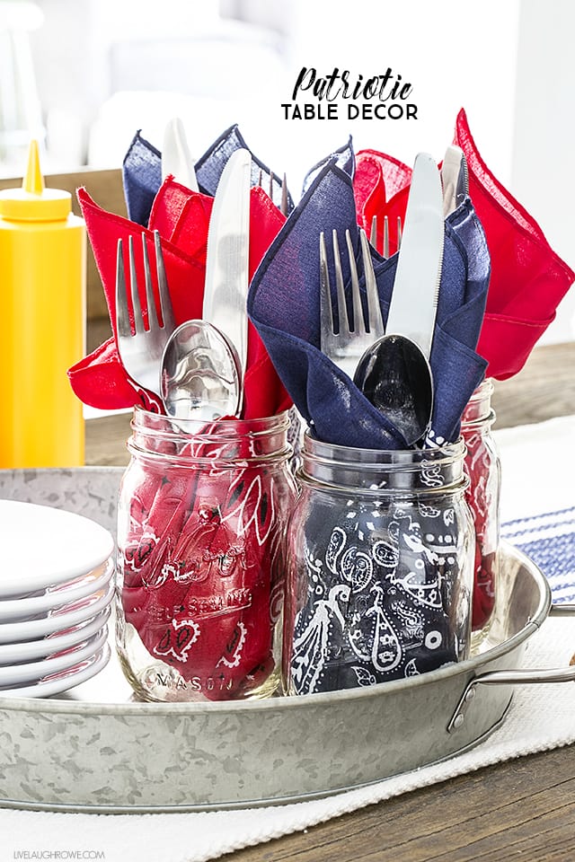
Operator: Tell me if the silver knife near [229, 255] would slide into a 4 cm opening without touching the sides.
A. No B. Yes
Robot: B
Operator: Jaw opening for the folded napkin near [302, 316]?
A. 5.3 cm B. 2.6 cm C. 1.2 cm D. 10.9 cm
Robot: D
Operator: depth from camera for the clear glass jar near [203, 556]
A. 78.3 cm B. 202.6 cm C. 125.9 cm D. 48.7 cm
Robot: A
